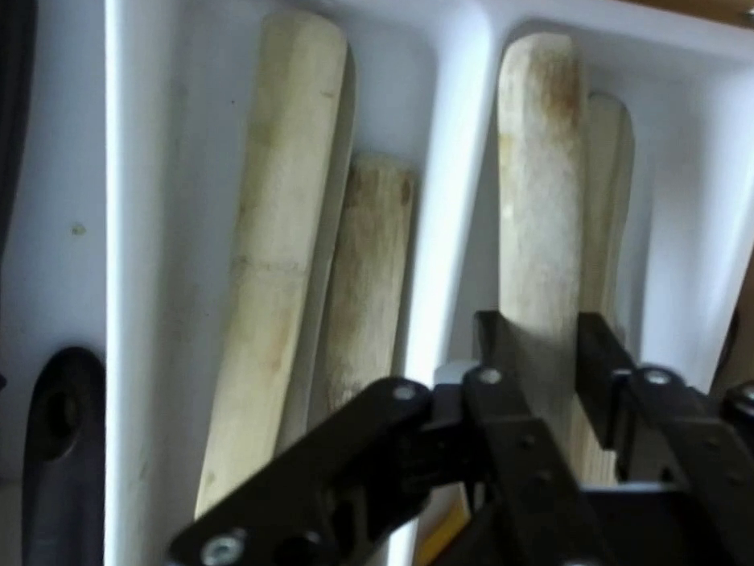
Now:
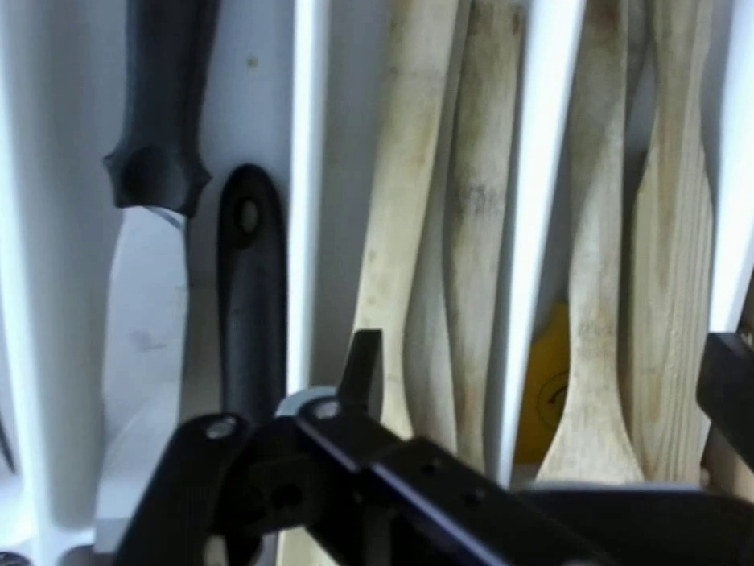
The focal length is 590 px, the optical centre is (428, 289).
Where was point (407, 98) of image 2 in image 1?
[259, 292]
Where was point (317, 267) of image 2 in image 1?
[146, 484]
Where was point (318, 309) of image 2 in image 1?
[152, 525]
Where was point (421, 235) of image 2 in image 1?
[277, 448]
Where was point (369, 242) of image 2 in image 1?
[209, 460]
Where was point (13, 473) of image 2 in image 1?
out of view
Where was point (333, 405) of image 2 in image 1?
on the gripper
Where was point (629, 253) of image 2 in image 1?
hidden
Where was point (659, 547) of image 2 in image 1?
on the gripper
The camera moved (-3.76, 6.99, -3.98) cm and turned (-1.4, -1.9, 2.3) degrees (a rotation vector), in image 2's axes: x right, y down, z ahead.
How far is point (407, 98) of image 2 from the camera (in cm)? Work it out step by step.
In image 1: (259, 292)
Lens distortion: small
With the camera's turn undone = (259, 292) rotated by (1.4, 1.9, -2.3) degrees = (280, 284)
Parallax in y = 284 - 98 = 186 px
Pixels from centre = 284 - 289 = -5 px
Depth = (focal length · move down - pixels from centre · move ahead) / parallax = (590 · 6.99 - (-5) · (-3.98)) / 186 = (4124.1 - 19.9) / 186 = 4104.2 / 186 = 22.1 cm
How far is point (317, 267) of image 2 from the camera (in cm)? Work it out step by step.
In image 1: (146, 484)
Lens distortion: small
With the camera's turn undone = (146, 484) rotated by (1.4, 1.9, -2.3) degrees = (179, 476)
Parallax in y = 476 - 267 = 209 px
Pixels from centre = 476 - 289 = 187 px
Depth = (focal length · move down - pixels from centre · move ahead) / parallax = (590 · 6.99 - 187 · (-3.98)) / 209 = (4124.1 - (-744.26)) / 209 = 4868.36 / 209 = 23.3 cm
